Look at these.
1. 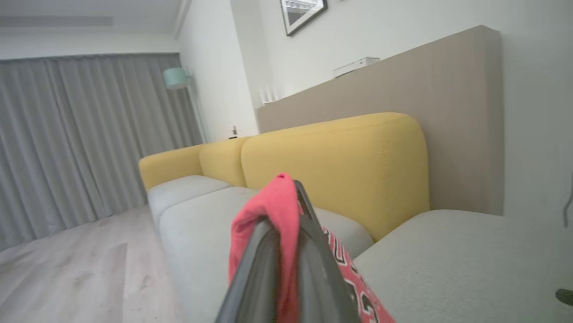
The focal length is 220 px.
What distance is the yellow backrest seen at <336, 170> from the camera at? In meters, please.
Approximately 0.84 m
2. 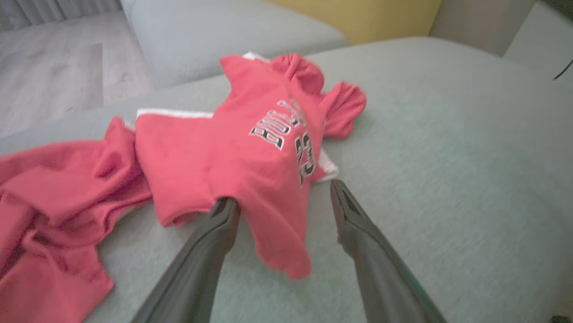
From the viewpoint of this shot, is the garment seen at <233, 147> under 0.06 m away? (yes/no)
No
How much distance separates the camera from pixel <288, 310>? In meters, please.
Approximately 0.14 m
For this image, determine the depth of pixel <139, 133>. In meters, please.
Approximately 0.19 m
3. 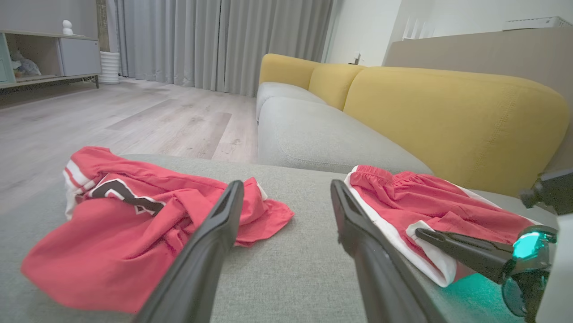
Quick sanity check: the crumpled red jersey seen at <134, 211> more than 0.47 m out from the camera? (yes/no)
No
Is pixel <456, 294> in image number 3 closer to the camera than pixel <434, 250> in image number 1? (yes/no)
Yes
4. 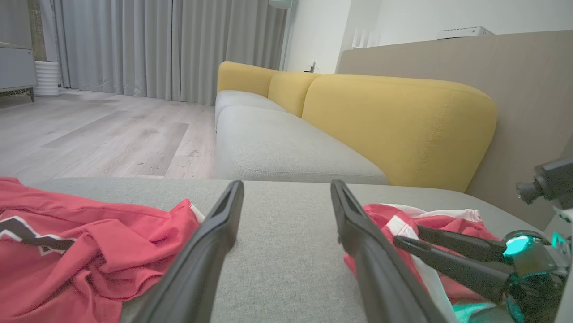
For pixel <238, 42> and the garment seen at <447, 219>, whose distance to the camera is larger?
Pixel <238, 42>
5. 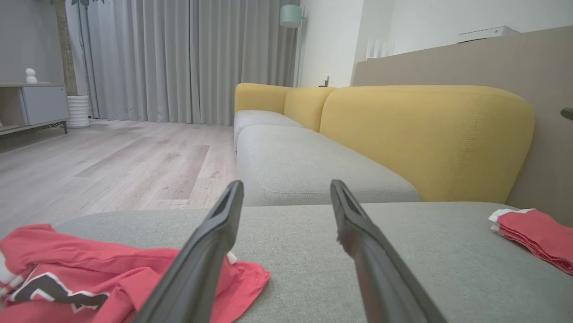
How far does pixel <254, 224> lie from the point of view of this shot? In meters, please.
Approximately 0.36 m
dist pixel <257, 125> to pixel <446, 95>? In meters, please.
Approximately 1.07 m
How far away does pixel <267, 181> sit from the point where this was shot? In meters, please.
Approximately 0.64 m
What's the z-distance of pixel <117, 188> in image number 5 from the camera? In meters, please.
Approximately 1.20 m
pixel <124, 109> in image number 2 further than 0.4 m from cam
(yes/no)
No
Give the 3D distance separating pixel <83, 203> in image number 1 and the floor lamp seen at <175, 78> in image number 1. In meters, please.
Approximately 1.96 m
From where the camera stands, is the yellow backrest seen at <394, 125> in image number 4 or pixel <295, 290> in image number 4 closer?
Pixel <295, 290> in image number 4
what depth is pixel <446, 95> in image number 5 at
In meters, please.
Approximately 0.72 m
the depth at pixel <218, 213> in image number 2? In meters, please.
Approximately 0.09 m
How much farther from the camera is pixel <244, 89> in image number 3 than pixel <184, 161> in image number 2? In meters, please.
3.34 m
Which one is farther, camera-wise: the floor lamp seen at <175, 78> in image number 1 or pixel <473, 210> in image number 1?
The floor lamp seen at <175, 78> in image number 1
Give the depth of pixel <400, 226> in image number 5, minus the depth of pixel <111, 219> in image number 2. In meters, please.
0.23 m
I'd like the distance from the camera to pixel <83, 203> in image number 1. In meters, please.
Approximately 2.68 m
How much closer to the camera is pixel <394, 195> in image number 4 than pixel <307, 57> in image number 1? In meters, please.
1.09 m
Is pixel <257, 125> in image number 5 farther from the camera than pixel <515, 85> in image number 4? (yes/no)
Yes
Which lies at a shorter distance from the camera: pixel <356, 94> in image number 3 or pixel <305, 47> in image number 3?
Pixel <356, 94> in image number 3
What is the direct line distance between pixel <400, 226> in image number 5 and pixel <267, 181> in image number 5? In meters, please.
Approximately 0.37 m
